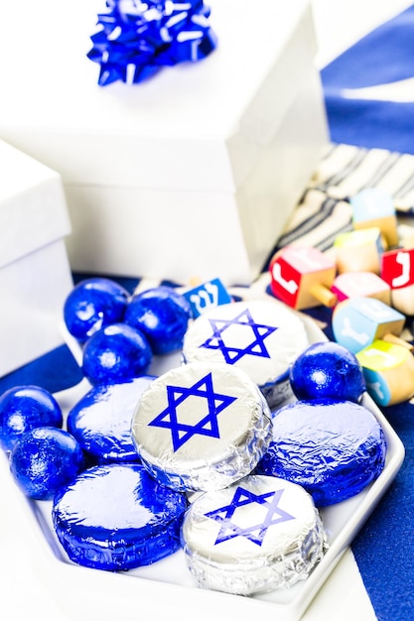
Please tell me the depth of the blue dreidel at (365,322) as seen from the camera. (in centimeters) Roughly 63 cm
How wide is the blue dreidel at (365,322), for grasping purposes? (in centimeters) Roughly 2 cm
